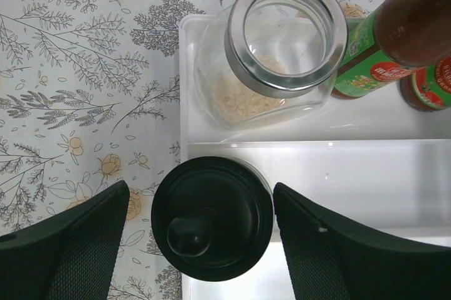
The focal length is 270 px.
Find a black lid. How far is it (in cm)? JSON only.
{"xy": [212, 205], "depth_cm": 13.4}
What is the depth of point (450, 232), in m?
0.252
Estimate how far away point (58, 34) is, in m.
0.254
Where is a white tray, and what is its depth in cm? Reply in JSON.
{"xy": [371, 156], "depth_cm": 25.4}
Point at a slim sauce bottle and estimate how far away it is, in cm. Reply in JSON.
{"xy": [414, 31], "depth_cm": 15.2}
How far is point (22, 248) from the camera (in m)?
0.062
